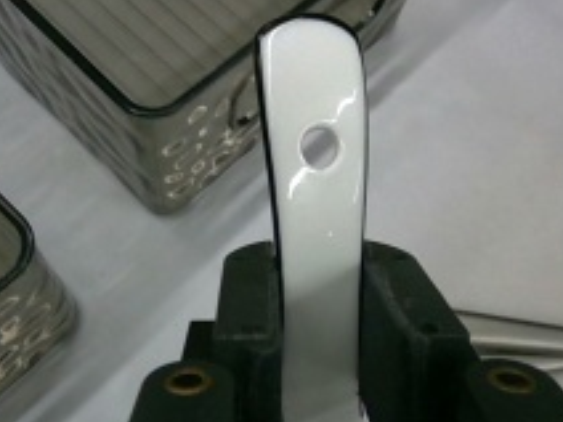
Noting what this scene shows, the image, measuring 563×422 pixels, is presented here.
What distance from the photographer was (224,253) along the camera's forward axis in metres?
0.226

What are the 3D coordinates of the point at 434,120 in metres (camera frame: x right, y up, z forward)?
(0.068, 0.040, 0.263)

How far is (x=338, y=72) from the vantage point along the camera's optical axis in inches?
3.29

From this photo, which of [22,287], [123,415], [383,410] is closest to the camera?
[383,410]

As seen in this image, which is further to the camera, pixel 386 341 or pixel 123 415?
pixel 123 415

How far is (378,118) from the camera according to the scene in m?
0.259

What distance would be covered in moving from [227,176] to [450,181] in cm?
9.6

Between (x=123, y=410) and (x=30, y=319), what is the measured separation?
53 mm

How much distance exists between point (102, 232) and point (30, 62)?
6.6 cm

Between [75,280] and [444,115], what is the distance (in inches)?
6.81

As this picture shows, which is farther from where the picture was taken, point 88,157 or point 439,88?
point 439,88

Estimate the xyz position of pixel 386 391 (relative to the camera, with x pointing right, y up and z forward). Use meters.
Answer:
(0.015, -0.025, 0.079)

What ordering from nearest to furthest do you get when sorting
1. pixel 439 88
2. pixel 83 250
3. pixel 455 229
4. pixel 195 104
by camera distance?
pixel 195 104 < pixel 83 250 < pixel 455 229 < pixel 439 88

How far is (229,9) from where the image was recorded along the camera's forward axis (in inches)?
10.56

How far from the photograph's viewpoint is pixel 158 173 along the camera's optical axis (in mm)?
189

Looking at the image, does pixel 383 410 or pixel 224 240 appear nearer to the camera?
pixel 383 410

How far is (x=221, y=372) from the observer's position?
2.71 inches

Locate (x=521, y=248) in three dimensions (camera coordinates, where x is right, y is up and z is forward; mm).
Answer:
(101, -16, 244)

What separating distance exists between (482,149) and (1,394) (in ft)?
0.711

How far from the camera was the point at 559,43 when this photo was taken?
0.289 meters

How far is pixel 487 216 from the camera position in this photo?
248 mm

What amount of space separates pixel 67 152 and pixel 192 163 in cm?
6.4

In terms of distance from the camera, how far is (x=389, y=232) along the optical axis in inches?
9.38
